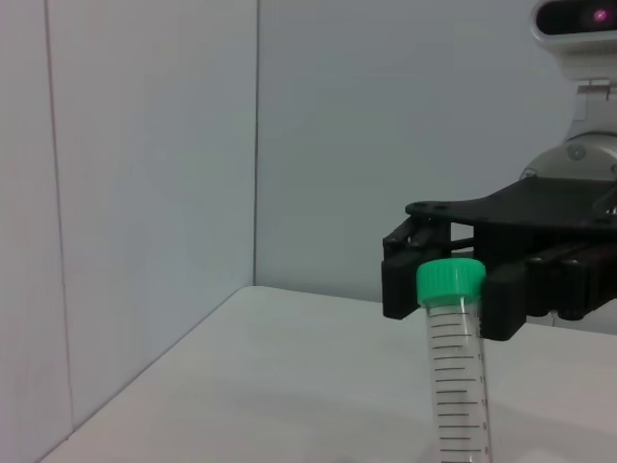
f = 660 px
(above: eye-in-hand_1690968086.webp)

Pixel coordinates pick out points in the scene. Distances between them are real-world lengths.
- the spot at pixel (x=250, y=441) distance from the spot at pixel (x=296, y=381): 4 inches.
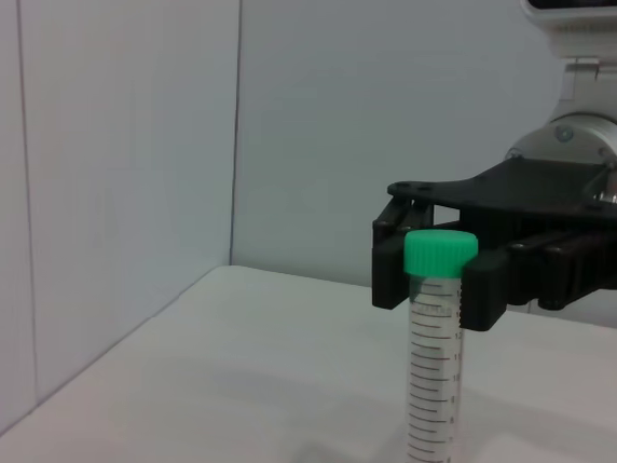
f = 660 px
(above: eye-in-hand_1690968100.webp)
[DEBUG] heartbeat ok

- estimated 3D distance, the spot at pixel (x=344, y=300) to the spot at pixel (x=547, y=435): 12 inches.
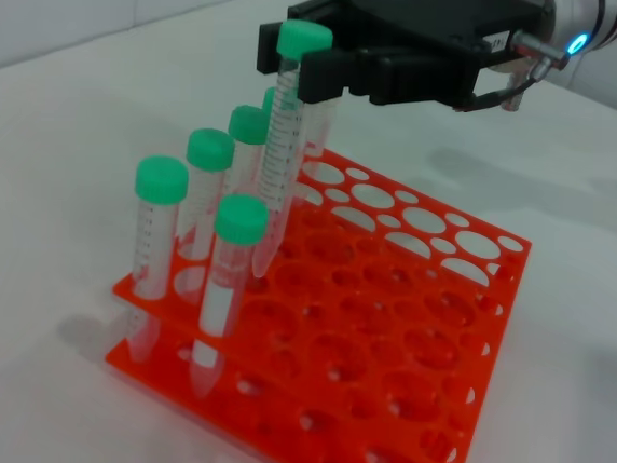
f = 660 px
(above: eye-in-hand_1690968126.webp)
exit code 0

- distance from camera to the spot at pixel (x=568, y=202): 24 inches.
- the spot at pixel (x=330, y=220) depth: 15 inches.
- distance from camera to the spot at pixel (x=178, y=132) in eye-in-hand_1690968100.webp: 26 inches.
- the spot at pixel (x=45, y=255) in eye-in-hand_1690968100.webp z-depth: 19 inches.
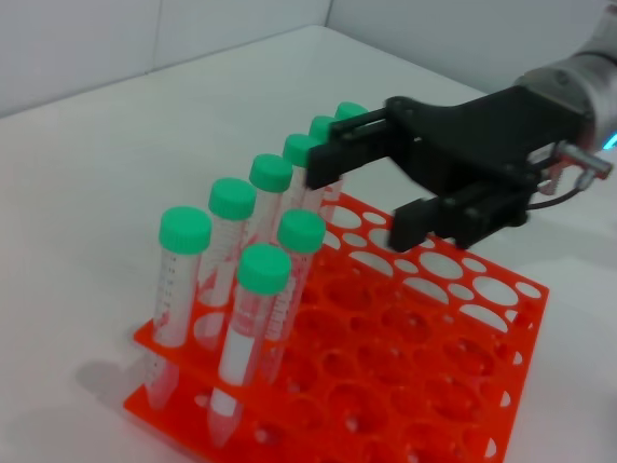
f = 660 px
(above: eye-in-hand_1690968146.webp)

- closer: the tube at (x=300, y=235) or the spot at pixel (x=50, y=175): The tube at (x=300, y=235).
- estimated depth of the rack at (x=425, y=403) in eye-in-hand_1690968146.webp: 12 inches.
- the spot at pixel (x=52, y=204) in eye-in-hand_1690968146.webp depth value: 18 inches.
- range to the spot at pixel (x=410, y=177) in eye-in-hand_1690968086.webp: 31 inches.
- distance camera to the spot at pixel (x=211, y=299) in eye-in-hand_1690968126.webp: 11 inches.
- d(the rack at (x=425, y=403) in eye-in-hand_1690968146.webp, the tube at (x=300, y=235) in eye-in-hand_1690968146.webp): 4 inches.
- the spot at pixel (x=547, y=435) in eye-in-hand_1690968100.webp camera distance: 21 inches.
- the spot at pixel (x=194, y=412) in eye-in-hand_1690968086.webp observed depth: 22 inches.
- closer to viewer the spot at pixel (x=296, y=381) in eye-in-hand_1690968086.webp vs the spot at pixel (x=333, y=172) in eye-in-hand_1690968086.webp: The spot at pixel (x=296, y=381) in eye-in-hand_1690968086.webp.
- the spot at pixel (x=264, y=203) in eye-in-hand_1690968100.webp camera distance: 33 inches.
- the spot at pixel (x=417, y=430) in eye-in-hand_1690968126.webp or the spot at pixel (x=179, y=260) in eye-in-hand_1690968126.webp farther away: The spot at pixel (x=179, y=260) in eye-in-hand_1690968126.webp.
